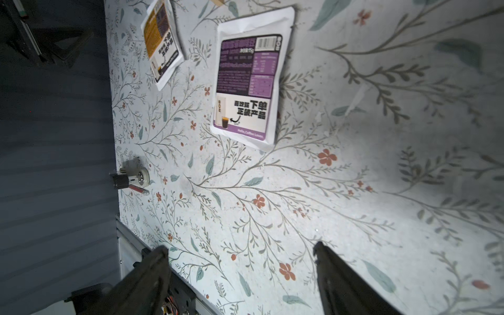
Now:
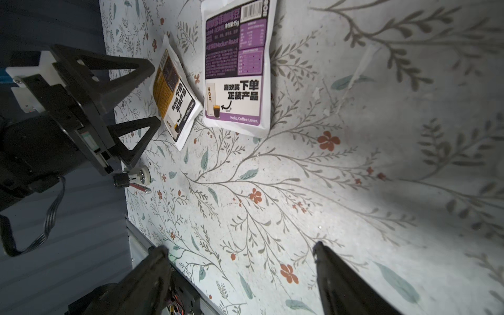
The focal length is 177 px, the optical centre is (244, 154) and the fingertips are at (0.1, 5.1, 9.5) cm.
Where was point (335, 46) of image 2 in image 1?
[335, 81]
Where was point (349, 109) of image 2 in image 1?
[345, 133]
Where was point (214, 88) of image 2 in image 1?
[224, 102]
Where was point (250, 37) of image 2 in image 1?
[262, 65]
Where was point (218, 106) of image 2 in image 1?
[227, 118]
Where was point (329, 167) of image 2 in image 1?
[327, 179]
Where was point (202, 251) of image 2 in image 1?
[201, 252]
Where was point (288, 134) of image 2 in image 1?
[292, 149]
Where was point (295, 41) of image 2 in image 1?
[302, 71]
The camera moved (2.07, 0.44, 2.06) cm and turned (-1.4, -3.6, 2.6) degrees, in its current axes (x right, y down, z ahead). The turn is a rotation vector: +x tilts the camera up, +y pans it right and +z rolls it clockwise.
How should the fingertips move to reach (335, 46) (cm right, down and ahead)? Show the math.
Match in image 1: (335, 81)
Lens distortion: small, but non-square pixels can throw off triangulation
Depth by eye ≈ 12.1 cm
Right of the camera ≈ 6.2 cm
Down from the camera ≈ -6.9 cm
From the fingertips = (right, down, depth) − fingertips = (6.2, -6.9, 12.1) − (0.1, 5.1, 9.5) = (6.1, -12.0, 2.6) cm
Is that point where the fingertips would close? no
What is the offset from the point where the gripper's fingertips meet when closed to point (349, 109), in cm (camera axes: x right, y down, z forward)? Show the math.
Match in image 1: (345, 133)
Lens distortion: small, but non-square pixels can throw off triangulation
Depth by eye ≈ 12.0 cm
Right of the camera ≈ 7.2 cm
Down from the camera ≈ -2.8 cm
From the fingertips = (right, down, depth) − fingertips = (7.2, -2.8, 12.0) − (0.1, 5.1, 9.5) = (7.1, -7.9, 2.5) cm
Is that point where the fingertips would close? no
